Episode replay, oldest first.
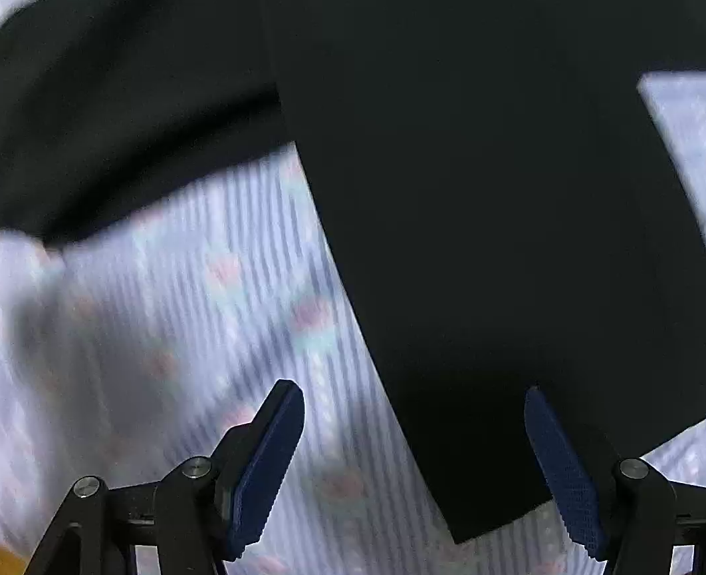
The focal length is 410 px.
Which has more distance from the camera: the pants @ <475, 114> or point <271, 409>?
The pants @ <475, 114>.

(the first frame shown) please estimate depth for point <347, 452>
Approx. 181 mm.

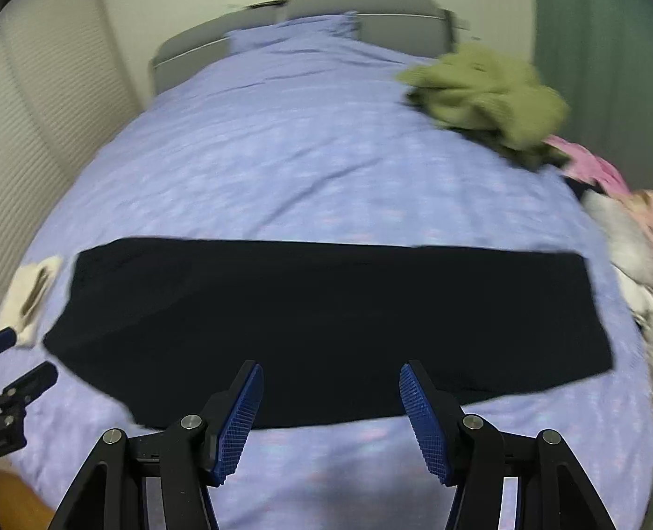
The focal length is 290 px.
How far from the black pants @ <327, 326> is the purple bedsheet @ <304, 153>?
Approx. 374 mm.

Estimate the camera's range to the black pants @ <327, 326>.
Approx. 321 mm.

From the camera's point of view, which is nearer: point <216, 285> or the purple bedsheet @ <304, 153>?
Point <216, 285>.

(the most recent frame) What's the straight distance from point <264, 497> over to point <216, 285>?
Approx. 269 mm.

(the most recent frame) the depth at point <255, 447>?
Approx. 254 mm.

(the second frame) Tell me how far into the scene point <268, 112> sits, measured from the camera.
Approx. 709 mm.

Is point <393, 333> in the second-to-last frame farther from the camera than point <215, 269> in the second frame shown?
No.

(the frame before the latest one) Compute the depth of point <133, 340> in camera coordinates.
Approx. 209 mm.

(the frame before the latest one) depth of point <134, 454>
Approx. 200 mm.

